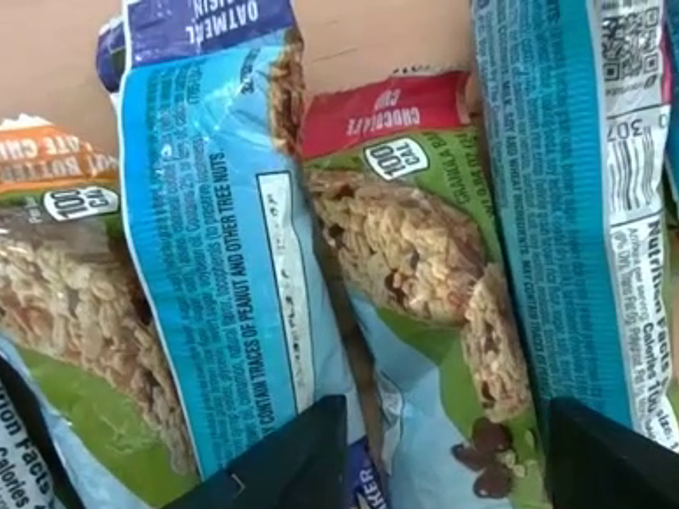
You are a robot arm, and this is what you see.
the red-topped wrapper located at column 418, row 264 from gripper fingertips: 1.3 inches.
